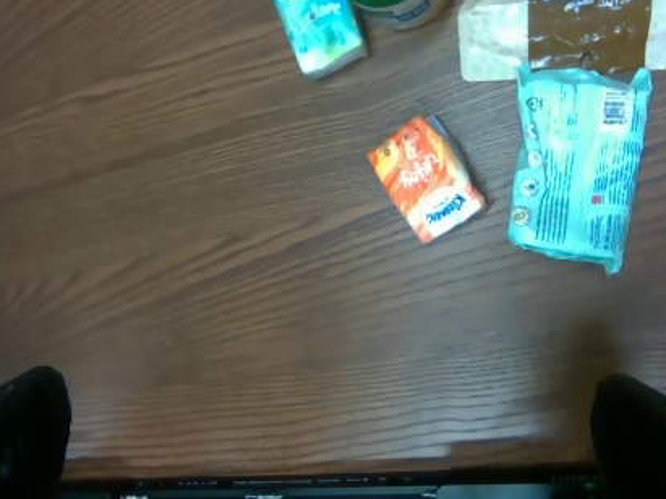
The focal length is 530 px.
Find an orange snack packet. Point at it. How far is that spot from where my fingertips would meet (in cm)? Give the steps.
Where the fingertips would meet: pixel (341, 398), depth ≈ 9.5 cm
Orange snack packet: pixel (417, 161), depth ≈ 34.9 cm
Ahead = object depth − fingertip depth = 34.9 − 9.5 = 25.4 cm
Right of the fingertips ≈ 5.0 cm
Down from the fingertips ≈ -6.4 cm
Total distance = √(ahead² + right² + down²) = √(25.4² + 5.0² + (-6.4)²) = 26.7 cm
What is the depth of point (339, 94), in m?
0.396
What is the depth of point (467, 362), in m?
0.375
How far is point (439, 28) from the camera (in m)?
0.367
